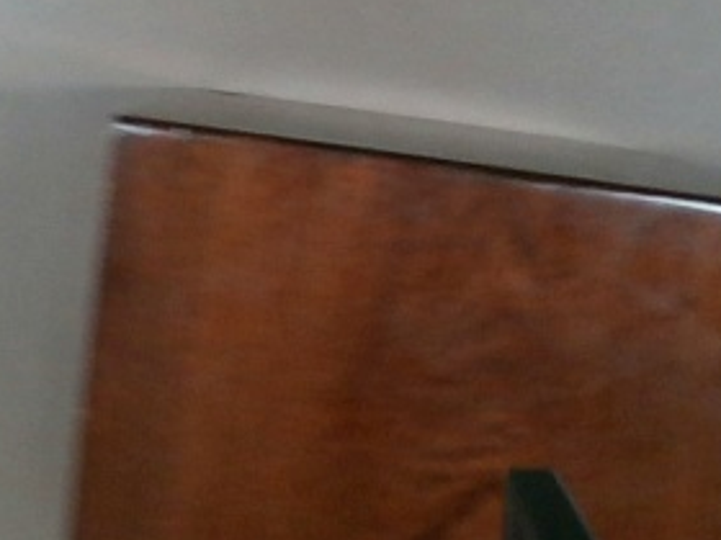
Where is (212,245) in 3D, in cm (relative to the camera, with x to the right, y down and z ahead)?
(-5.5, -0.9, 36.6)

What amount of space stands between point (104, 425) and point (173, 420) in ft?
0.088

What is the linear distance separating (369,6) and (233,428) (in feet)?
0.897

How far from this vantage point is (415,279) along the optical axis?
37.0cm

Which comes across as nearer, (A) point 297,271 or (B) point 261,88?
(A) point 297,271

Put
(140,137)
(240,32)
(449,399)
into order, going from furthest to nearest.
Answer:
1. (240,32)
2. (449,399)
3. (140,137)

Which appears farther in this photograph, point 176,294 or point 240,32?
point 240,32

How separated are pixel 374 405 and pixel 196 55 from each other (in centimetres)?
26.4

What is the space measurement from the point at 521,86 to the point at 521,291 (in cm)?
22.5

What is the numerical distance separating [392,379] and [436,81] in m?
0.237

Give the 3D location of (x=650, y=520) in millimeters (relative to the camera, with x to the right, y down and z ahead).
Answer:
(105, 91, 391)

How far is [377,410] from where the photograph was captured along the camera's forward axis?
1.248 feet

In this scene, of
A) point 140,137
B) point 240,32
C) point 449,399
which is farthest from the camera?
point 240,32

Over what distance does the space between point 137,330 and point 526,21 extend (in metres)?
0.301

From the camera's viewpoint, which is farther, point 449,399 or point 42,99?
point 42,99

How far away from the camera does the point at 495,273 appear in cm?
37.0

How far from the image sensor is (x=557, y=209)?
365 mm

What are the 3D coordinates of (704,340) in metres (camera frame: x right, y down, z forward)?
(0.123, 0.024, 0.376)

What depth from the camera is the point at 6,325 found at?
590 mm

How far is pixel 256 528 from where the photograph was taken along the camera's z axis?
0.390 meters

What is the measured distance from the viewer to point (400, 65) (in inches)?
22.01

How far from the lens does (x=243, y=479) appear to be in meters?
0.386

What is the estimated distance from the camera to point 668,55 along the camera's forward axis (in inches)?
22.14
